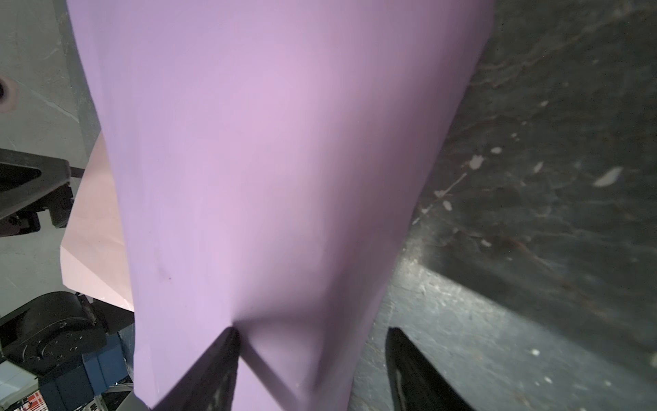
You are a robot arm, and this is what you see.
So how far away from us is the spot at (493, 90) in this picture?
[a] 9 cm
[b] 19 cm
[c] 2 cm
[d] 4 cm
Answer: a
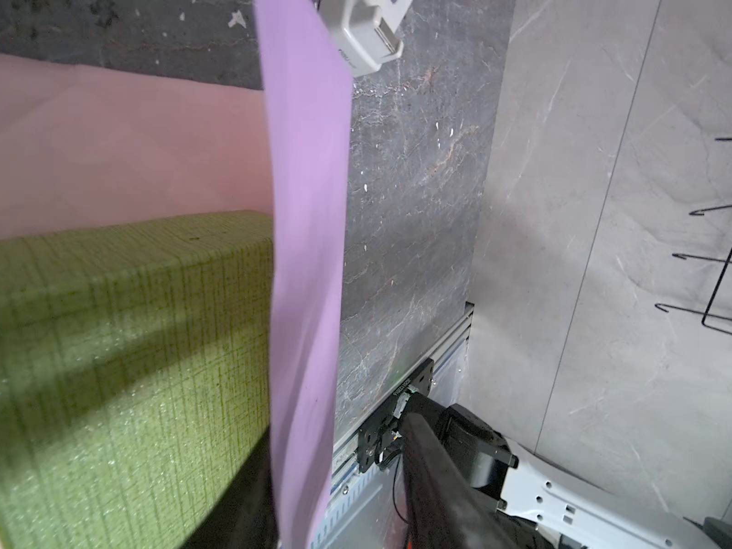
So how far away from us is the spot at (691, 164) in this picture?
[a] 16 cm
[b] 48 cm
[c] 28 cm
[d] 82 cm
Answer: b
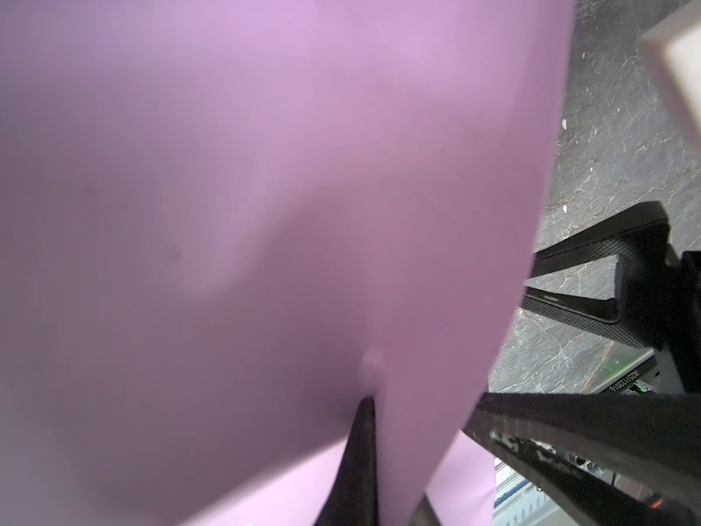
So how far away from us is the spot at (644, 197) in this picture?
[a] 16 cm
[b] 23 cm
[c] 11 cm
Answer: b
